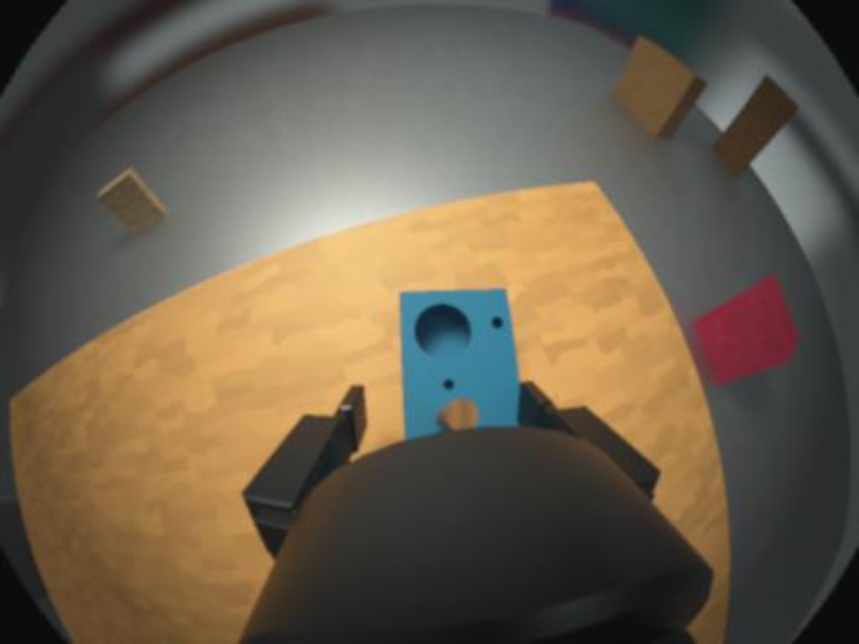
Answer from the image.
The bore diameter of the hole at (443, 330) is 0.034 meters.
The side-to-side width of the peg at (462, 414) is 0.012 meters.
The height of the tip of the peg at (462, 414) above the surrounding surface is 0.058 meters.
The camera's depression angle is 70 degrees.
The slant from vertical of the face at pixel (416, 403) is 90 degrees.
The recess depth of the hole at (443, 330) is 0.021 meters.
